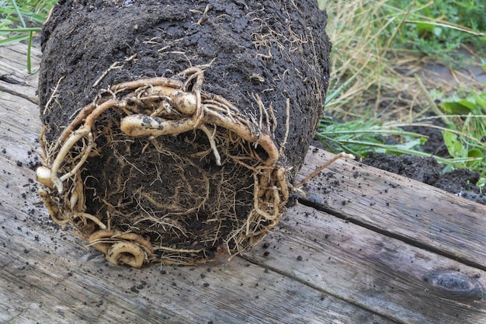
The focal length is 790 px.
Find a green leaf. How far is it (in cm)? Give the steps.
Location: (455, 108)
Opposite edges: (439, 106), (470, 110)
Apparent size = sqrt((470 - 439)**2 + (110 - 106)**2) = 31 px
Real size ~ 4.5 cm
Depth = focal length * real size / apparent size = 790 * 4.5 / 31 = 114.7 cm
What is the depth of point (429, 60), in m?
1.293
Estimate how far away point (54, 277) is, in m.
0.727
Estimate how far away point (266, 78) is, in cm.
68.5
